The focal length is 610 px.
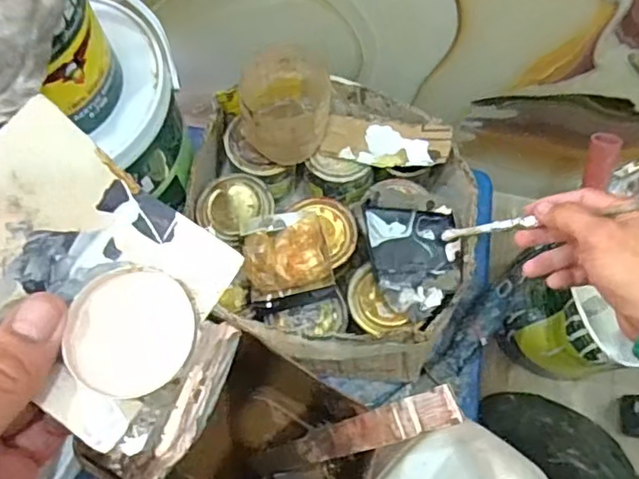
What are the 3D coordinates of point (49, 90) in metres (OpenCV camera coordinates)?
(-0.167, -0.092, 0.376)

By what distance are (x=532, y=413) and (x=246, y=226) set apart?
340 mm

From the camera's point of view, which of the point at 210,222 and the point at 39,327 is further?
the point at 210,222

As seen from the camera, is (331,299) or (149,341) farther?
(331,299)

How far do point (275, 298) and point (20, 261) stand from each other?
12.03 inches

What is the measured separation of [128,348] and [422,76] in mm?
494

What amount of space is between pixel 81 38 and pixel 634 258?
0.376 meters

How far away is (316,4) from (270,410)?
38.1 centimetres

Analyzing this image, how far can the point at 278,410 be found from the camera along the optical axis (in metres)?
0.569

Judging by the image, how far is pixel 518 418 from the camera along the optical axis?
1.954 ft

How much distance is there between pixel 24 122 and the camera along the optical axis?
0.613 ft

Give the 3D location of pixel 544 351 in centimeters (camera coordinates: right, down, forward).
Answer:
(23.4, 11.7, 63.2)

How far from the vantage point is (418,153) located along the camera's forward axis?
541 mm

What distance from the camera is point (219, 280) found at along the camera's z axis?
0.204 m

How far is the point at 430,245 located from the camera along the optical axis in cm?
52.8

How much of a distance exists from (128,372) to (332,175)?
0.392 metres

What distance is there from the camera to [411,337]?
48.0 cm

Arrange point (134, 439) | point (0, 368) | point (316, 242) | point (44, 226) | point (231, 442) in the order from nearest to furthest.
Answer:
point (0, 368) → point (44, 226) → point (134, 439) → point (316, 242) → point (231, 442)

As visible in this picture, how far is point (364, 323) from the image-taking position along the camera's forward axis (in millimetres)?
516

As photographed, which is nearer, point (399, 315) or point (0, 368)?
point (0, 368)

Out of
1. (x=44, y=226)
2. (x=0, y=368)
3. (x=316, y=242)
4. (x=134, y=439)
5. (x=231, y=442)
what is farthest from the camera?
(x=231, y=442)

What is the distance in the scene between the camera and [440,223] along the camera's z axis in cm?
53.8

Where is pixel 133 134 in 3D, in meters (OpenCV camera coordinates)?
(-0.131, -0.074, 0.427)
